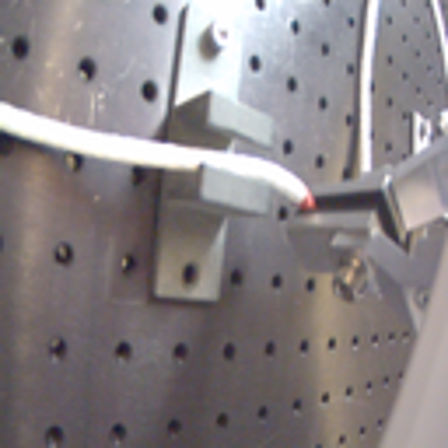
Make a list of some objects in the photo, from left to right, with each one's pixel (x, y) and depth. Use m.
metal screw: [57, 344], 0.120 m
metal screw: [64, 253], 0.122 m
metal screw: [218, 36], 0.139 m

